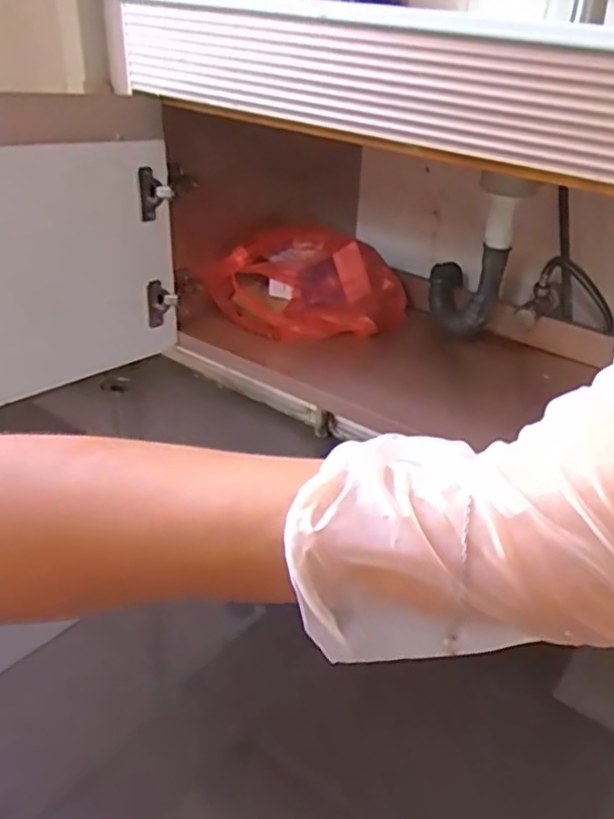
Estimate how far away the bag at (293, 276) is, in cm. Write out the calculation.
Edges: (204, 284), (402, 284)
Physical span ≈ 29.3 cm
Span in the image = 402 - 204 = 198 px
Focal length ≈ 640 px
Distance from the camera = focal length * physical span / span in the image = 640 * 29.3 / 198 = 94.7 cm
